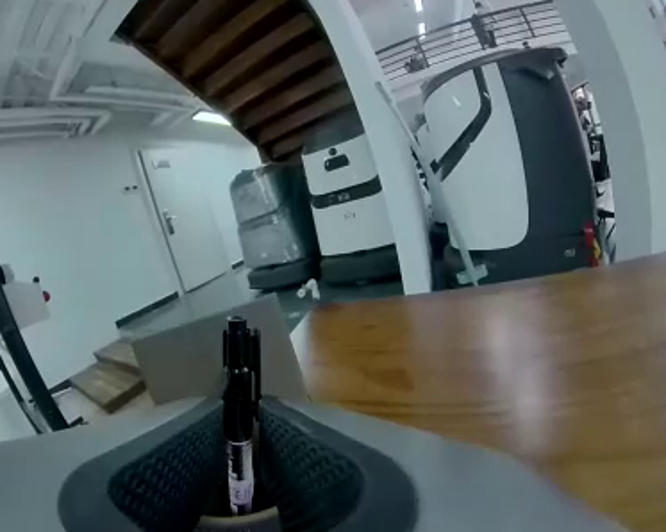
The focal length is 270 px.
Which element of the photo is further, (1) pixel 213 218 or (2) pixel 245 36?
(1) pixel 213 218

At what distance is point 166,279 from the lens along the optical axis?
8.526 ft

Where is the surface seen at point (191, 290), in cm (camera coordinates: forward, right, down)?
(287.9, -164.3, 30.1)

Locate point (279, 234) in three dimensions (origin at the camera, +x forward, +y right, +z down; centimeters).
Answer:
(202.1, -39.7, -23.8)

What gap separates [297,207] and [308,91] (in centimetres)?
102.4

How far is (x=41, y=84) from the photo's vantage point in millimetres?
1108

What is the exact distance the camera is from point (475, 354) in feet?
0.963

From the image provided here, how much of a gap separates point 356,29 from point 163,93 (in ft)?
6.813

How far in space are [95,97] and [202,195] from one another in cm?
180.3

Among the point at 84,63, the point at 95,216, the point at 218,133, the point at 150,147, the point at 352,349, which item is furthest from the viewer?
the point at 218,133

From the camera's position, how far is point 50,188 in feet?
4.898

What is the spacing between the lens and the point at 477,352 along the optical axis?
11.64 inches

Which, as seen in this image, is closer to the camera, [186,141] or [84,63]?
[84,63]

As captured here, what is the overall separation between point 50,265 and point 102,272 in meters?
0.505

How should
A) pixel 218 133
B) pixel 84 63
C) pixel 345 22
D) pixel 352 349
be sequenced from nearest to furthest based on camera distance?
pixel 352 349 → pixel 345 22 → pixel 84 63 → pixel 218 133

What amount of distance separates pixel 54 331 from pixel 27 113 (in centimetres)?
193.7

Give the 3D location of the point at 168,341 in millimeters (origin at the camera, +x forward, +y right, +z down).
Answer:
(113, -78, 39)

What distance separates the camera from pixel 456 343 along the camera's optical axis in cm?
32.2

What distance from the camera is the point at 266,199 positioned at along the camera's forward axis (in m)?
1.953

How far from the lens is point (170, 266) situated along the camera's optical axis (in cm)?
266.0

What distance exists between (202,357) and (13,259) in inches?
104.89

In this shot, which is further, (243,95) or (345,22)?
(243,95)

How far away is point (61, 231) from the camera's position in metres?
1.583
